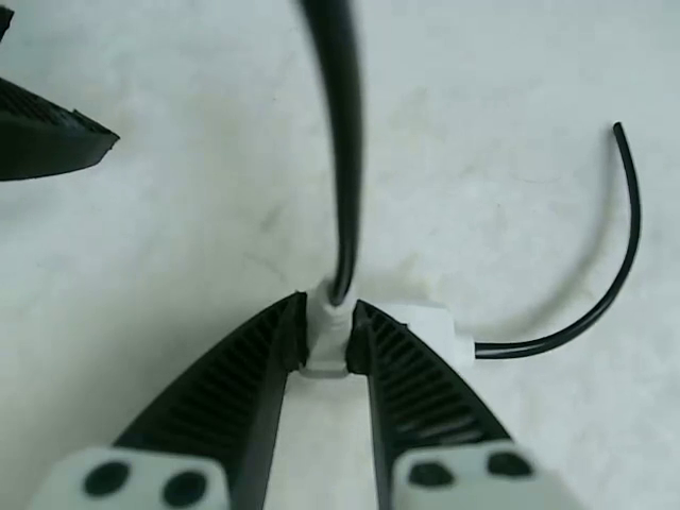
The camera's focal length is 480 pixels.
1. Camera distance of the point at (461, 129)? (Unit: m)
0.19m.
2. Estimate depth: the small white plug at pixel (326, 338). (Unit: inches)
5in.
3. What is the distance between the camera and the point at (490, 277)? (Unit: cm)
17cm.
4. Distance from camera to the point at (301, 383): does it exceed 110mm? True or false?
True.
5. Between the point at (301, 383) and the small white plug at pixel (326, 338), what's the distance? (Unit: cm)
4cm.
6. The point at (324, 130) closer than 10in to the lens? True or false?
True.
